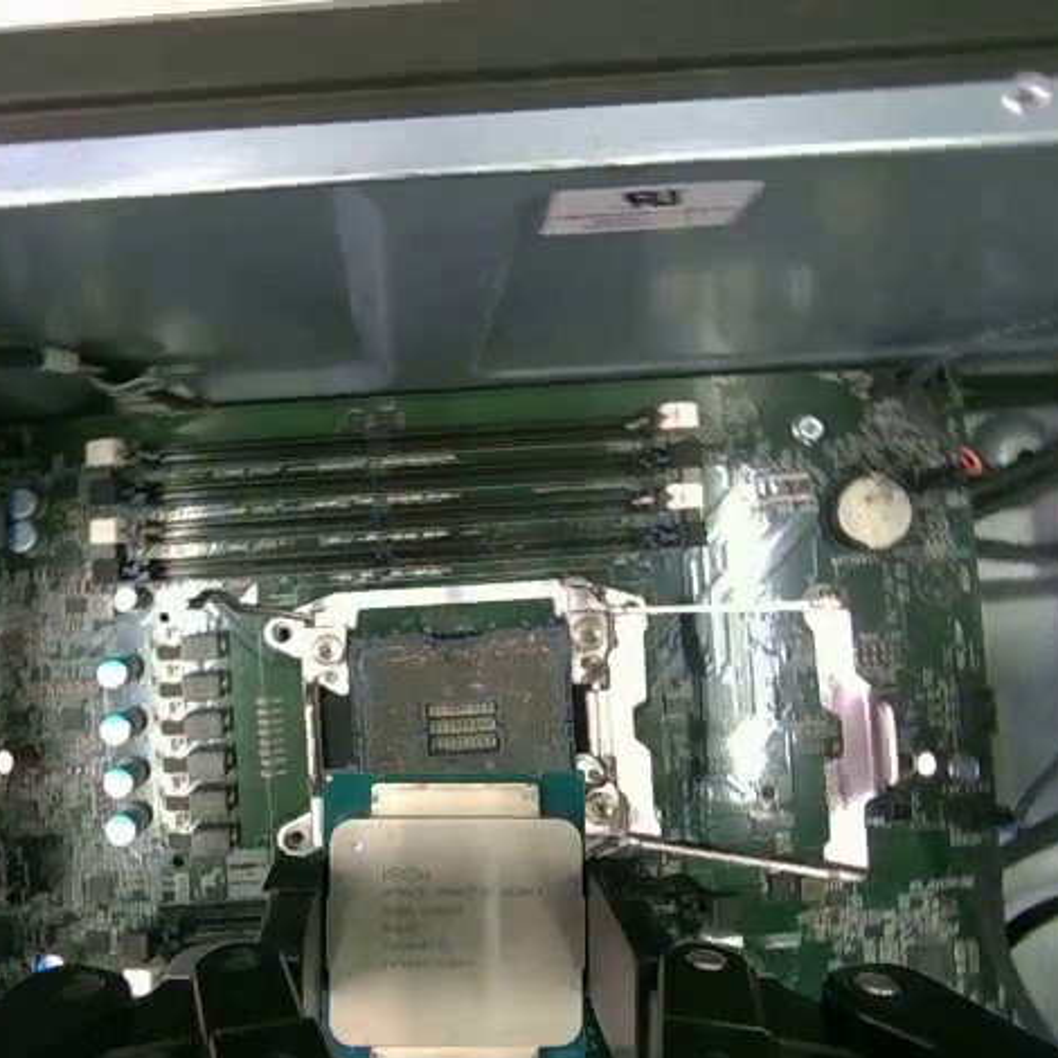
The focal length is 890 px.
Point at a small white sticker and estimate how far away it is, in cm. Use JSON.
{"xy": [656, 210], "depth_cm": 13.7}
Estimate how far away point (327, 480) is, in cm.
24.4
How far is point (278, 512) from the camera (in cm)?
24.5
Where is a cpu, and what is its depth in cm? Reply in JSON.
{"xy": [453, 937], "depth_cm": 14.6}
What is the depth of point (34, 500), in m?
0.24
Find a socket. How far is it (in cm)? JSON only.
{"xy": [462, 705], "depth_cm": 23.9}
